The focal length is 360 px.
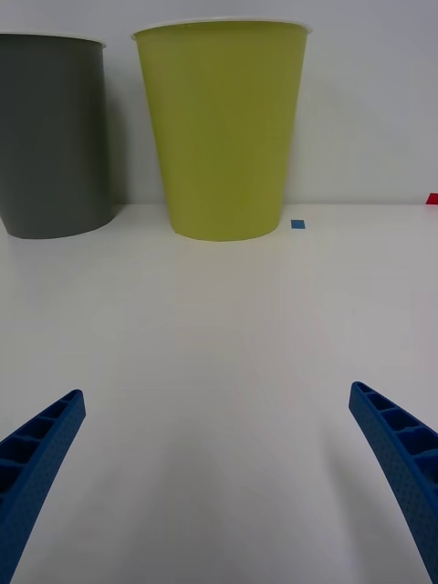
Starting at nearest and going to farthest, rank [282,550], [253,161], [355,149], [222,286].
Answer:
[282,550] < [222,286] < [253,161] < [355,149]

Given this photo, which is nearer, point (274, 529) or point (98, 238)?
point (274, 529)

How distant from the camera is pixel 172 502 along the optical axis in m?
0.171

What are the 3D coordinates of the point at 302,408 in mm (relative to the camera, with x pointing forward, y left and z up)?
(220, -52, -71)

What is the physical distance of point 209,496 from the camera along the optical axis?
17.3 cm

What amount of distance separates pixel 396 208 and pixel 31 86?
0.535 metres

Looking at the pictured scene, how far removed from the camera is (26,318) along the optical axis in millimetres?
315

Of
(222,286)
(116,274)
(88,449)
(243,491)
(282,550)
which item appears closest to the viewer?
(282,550)

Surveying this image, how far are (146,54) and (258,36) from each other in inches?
4.80

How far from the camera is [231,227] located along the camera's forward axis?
45.4 centimetres

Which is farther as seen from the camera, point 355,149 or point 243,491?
point 355,149

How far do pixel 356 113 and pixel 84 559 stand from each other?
0.601m

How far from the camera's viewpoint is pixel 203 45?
1.129ft

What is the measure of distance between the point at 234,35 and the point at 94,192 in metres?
0.274

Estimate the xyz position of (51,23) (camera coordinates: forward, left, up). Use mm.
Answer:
(503, 236, 383)

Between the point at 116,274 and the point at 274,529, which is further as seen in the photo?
the point at 116,274

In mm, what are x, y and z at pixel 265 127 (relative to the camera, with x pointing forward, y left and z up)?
(398, -54, 185)

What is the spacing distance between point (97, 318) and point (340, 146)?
0.462m

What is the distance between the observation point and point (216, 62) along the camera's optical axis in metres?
0.352

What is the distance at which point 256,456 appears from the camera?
191 mm

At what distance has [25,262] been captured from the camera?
42.4 centimetres

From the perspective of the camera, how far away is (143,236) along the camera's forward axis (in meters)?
0.489

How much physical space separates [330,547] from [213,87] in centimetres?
38.9
